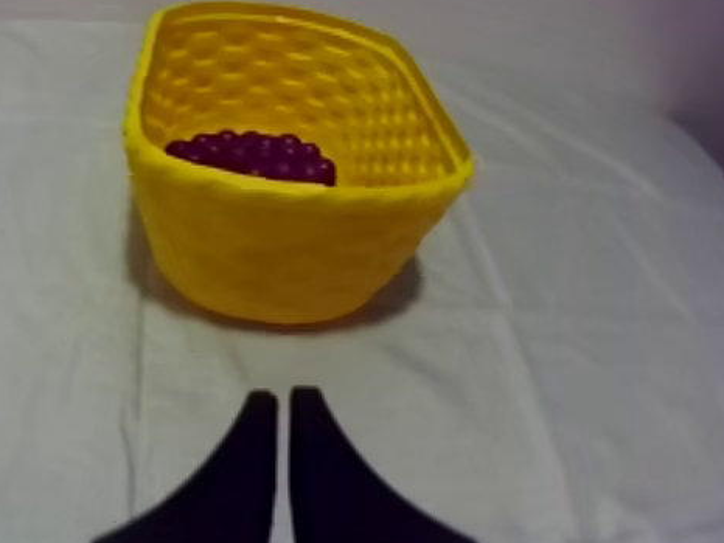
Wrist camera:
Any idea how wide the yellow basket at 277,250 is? 0.159m
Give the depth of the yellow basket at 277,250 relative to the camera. 0.283m
